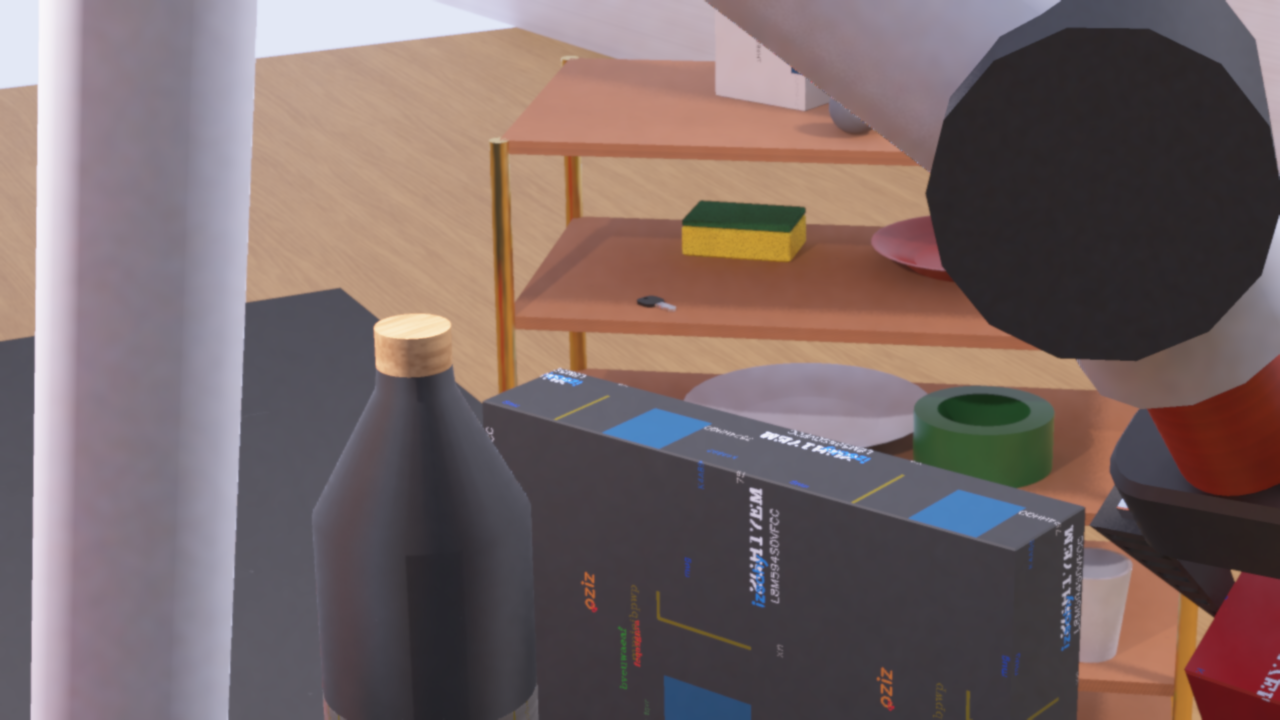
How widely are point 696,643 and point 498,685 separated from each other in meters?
0.213

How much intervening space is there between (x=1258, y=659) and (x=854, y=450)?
0.394m

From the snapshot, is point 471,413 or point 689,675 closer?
point 471,413

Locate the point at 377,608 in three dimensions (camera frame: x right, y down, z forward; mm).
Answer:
(-103, 97, 1039)

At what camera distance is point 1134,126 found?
689 mm

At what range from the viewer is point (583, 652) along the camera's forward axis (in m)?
1.307

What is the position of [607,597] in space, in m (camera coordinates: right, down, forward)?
(-0.016, 0.115, 1.285)

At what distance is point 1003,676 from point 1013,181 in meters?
0.485

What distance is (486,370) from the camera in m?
3.729

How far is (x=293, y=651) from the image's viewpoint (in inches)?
58.33

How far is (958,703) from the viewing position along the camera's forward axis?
45.85 inches

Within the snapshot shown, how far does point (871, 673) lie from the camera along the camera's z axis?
3.910 ft

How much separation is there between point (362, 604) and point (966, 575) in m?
0.269

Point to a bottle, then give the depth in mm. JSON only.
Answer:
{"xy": [423, 552], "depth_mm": 1028}

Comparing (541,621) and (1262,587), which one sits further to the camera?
(541,621)

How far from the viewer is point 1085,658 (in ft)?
7.083

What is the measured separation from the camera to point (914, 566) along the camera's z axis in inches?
45.63

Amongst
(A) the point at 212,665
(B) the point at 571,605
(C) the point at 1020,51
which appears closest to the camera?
(C) the point at 1020,51
